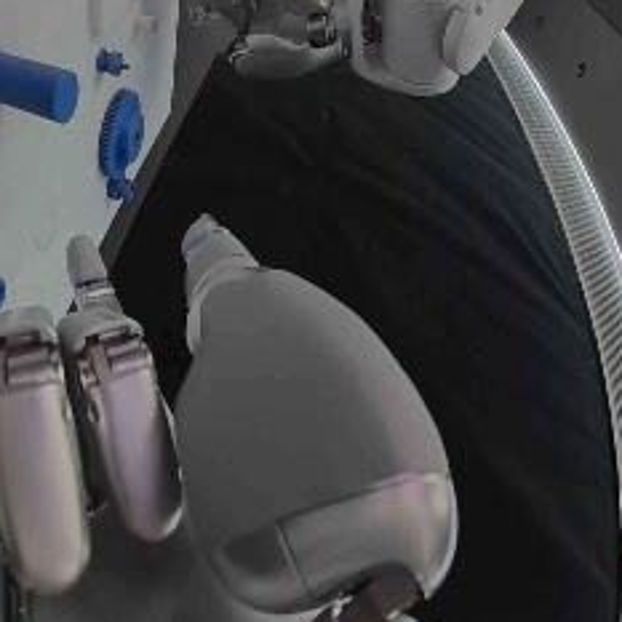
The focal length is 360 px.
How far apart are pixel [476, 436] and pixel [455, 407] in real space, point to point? Approximately 0.093 meters.
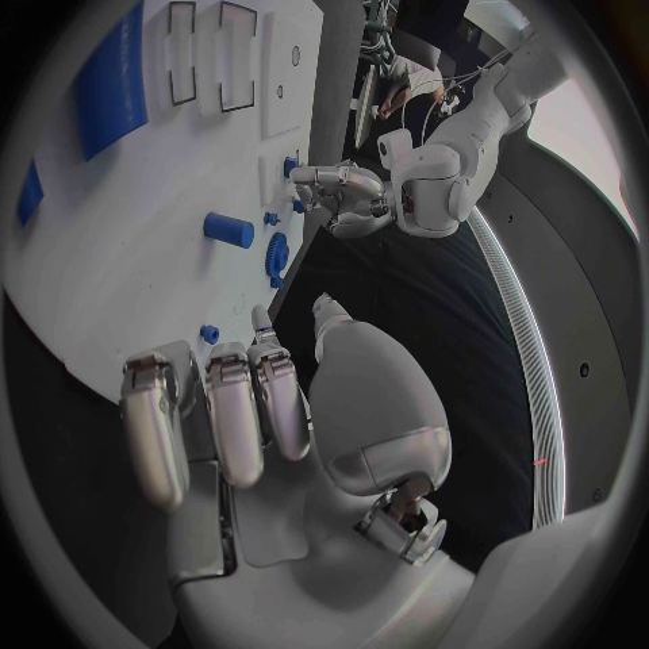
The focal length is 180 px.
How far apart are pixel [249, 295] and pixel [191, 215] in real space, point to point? Approximately 0.144 meters.
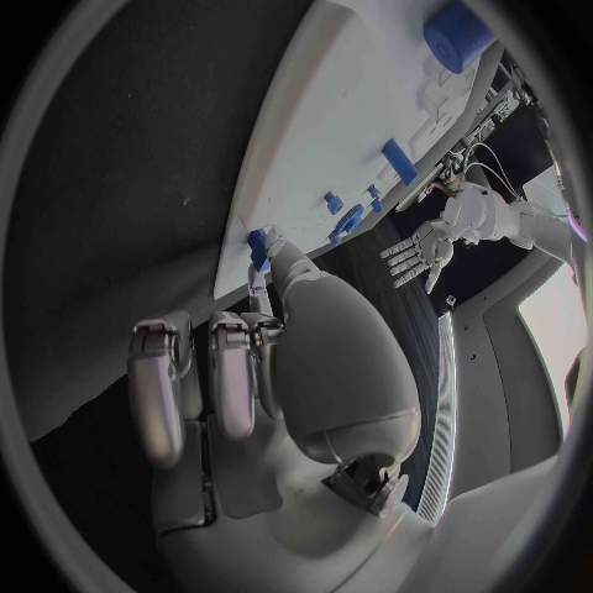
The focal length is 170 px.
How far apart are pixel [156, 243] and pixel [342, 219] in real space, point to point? Approximately 0.265 meters.
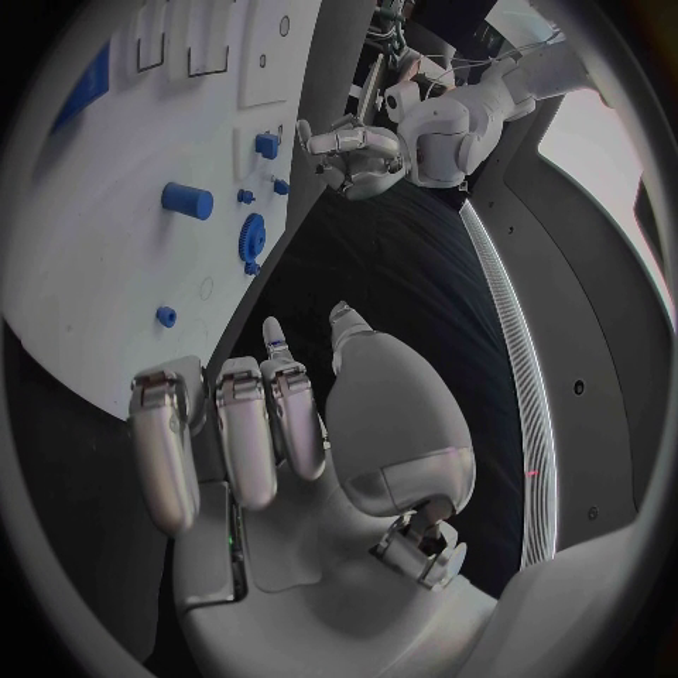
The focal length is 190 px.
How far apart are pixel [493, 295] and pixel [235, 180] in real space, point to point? Approximately 2.248 meters.
